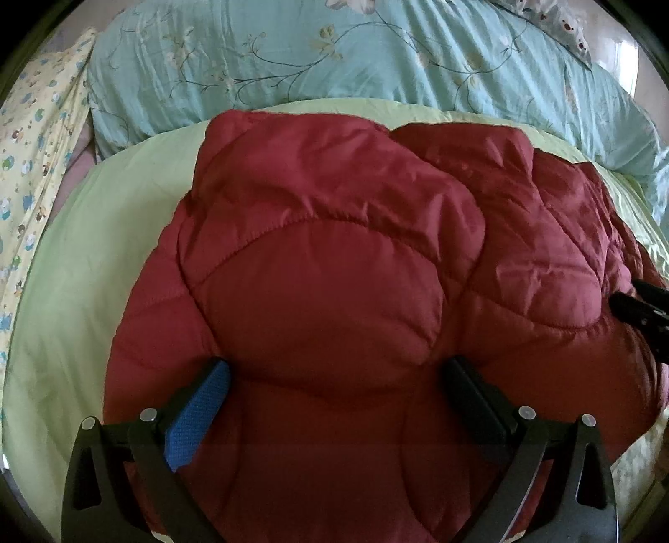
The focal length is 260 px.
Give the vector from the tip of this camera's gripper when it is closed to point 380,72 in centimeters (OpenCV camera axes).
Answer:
(6.5, -34.6, 16.7)

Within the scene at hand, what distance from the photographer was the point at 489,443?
0.213 feet

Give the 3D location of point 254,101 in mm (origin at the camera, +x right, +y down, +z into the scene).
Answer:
(-137, -294, 343)

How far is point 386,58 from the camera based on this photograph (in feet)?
0.910

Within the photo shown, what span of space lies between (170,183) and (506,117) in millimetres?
622

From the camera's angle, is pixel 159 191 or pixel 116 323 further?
pixel 159 191

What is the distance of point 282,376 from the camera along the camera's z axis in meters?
0.105

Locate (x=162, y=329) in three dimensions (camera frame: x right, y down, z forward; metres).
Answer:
(-0.087, 0.025, 0.108)

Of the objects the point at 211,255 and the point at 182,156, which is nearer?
the point at 211,255

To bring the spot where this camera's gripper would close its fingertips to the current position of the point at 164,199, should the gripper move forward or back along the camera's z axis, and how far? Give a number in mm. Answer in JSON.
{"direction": "forward", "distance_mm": 159}

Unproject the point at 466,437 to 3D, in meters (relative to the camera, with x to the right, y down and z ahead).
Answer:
(0.054, 0.067, 0.085)

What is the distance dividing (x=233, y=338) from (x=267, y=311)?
0.023 meters

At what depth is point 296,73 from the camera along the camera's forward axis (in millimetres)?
304

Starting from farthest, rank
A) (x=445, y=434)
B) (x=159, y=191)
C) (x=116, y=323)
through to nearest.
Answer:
(x=159, y=191) → (x=116, y=323) → (x=445, y=434)

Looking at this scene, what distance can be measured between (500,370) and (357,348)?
0.070m

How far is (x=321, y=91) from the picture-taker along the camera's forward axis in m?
0.330

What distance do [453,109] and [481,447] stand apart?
46.6cm

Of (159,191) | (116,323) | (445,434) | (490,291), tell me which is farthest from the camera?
(159,191)

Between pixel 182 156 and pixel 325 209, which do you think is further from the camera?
pixel 182 156

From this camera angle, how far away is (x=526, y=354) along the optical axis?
9.6 cm

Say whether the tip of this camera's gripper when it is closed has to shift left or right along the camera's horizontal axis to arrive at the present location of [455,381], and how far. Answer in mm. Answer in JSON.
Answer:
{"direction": "right", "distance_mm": 50}

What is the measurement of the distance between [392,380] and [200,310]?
0.099 m

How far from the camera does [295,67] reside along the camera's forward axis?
296 millimetres

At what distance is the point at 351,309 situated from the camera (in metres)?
0.108

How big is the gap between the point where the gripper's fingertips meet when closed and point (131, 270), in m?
0.262

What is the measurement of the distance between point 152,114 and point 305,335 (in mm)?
540

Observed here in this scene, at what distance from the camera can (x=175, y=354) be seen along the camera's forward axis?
104mm
